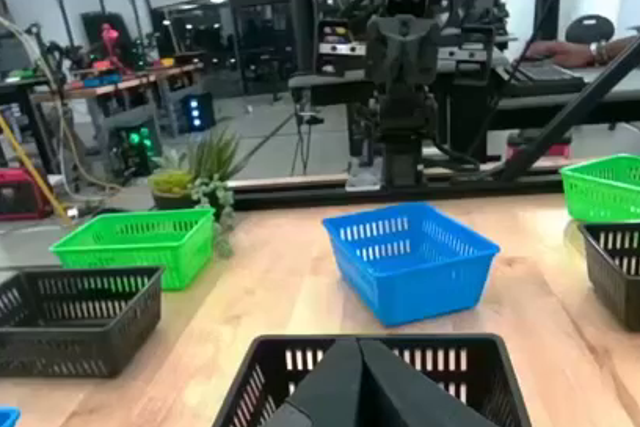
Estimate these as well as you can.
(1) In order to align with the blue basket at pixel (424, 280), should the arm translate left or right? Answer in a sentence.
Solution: The blue basket at pixel (424, 280) is positioned to the gripper's right.
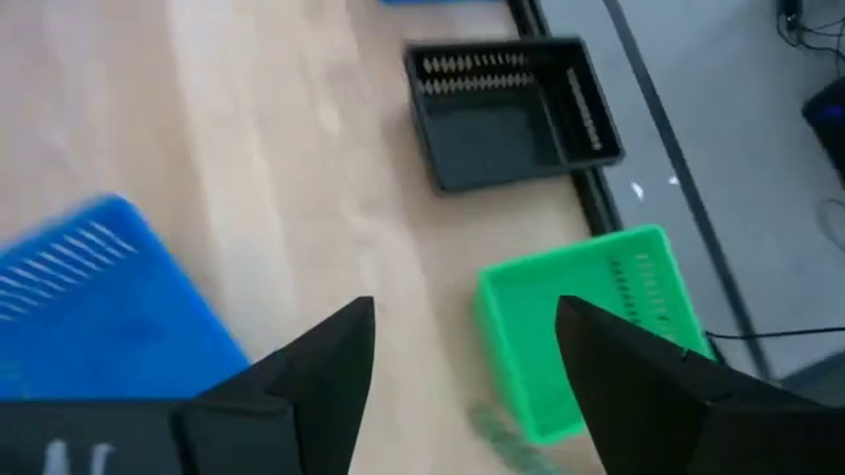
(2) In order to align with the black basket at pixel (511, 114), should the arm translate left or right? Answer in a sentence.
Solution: The black basket at pixel (511, 114) is positioned to the gripper's right.
